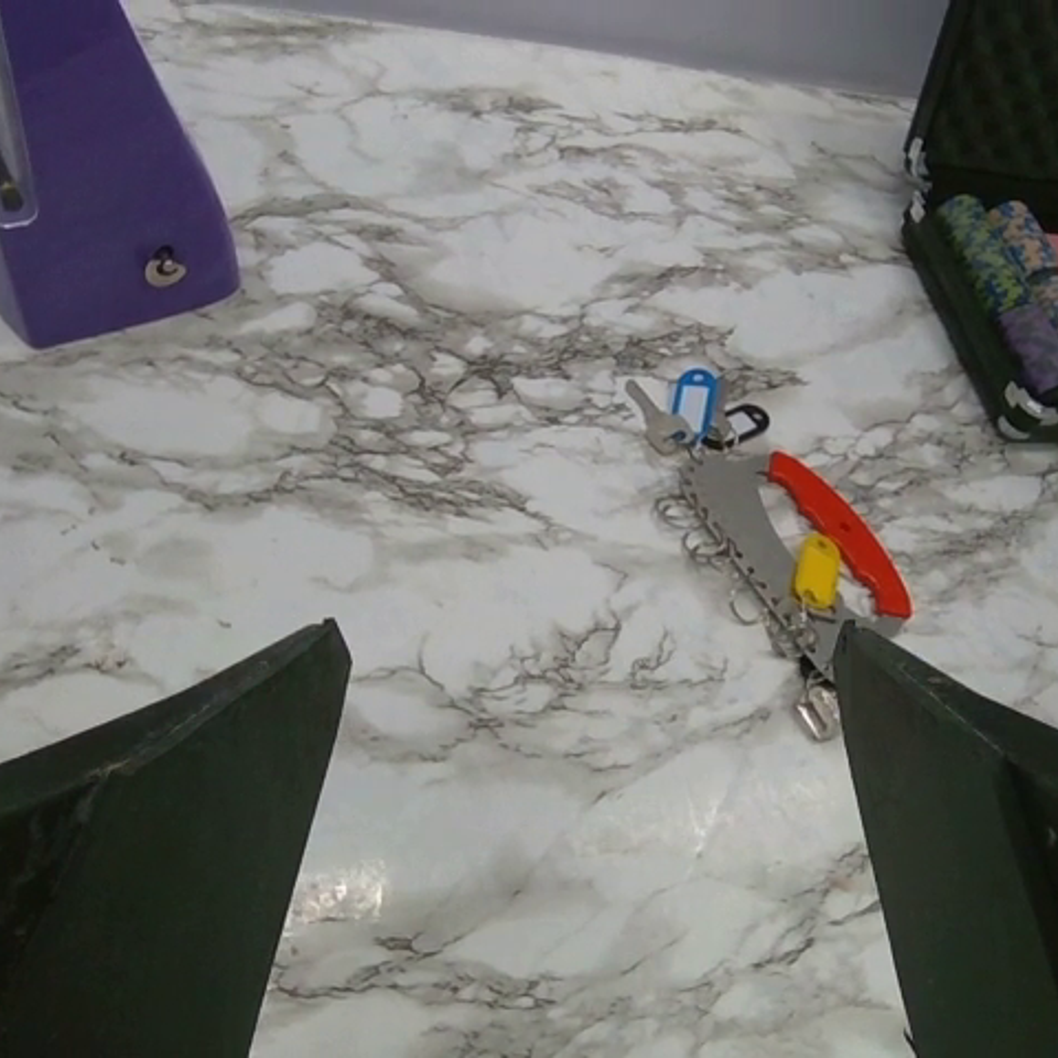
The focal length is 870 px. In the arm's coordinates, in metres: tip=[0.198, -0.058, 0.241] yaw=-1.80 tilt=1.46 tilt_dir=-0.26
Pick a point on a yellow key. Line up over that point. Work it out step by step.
Yellow key: pixel (818, 563)
Going straight down, the gripper lands at: (456, 900)
Offset right in the picture ≈ 0.171 m
Offset up in the picture ≈ 0.172 m
Picture right, in the arm's axes = (cos(yaw), sin(yaw)) = (cos(-1.80), sin(-1.80)) = (-0.227, -0.974)
Picture up, in the arm's axes = (-sin(yaw), cos(yaw)) = (0.974, -0.227)
Move = offset right · picture right + offset up · picture up = 0.171 · (-0.227, -0.974) + 0.172 · (0.974, -0.227) = (0.129, -0.206) m
Target = tip + move = (0.198, -0.058) + (0.129, -0.206) = (0.327, -0.264) m
Distance to move = √(0.129² + (-0.206)²) = 0.243 m
Lined up to begin with (within 0.02 m)? 0.243 ≥ 0.02, so no
